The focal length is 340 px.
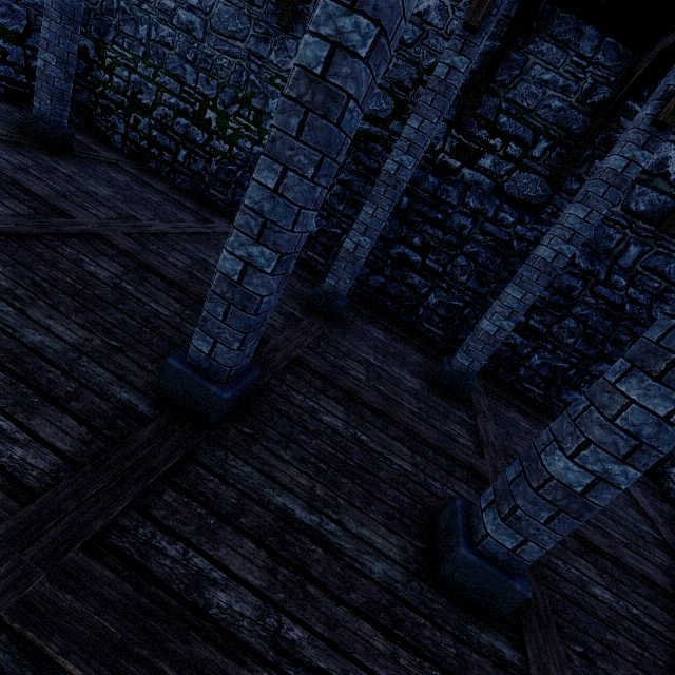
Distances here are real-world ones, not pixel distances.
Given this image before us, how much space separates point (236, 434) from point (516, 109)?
24.2ft

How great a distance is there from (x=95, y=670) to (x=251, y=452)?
1.37m

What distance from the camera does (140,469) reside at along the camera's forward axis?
205cm

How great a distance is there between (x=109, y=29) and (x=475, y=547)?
39.2 ft

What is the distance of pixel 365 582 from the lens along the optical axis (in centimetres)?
217

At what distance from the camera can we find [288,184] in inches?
76.3

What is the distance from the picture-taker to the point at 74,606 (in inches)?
56.5

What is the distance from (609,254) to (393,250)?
404cm

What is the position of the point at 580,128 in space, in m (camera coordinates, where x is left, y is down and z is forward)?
(-4.37, -3.77, 6.07)

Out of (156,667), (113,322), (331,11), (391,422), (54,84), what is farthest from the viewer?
(54,84)

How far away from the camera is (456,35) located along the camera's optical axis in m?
4.14

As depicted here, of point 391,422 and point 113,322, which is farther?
point 391,422

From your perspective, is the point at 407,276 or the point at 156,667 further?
the point at 407,276

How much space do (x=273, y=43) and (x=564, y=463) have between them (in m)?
8.87

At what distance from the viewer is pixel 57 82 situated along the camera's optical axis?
229 inches

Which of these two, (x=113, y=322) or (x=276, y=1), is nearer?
(x=113, y=322)

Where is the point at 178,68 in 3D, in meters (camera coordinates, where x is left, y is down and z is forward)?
(3.59, -6.10, 7.64)

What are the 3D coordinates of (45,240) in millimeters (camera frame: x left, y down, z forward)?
(3163, -1047, 3660)

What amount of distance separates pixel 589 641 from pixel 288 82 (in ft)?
14.5

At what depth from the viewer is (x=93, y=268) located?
12.0 feet

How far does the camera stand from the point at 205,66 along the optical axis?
748cm

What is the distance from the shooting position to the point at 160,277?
165 inches

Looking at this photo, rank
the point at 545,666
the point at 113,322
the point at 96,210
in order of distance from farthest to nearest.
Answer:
1. the point at 96,210
2. the point at 113,322
3. the point at 545,666
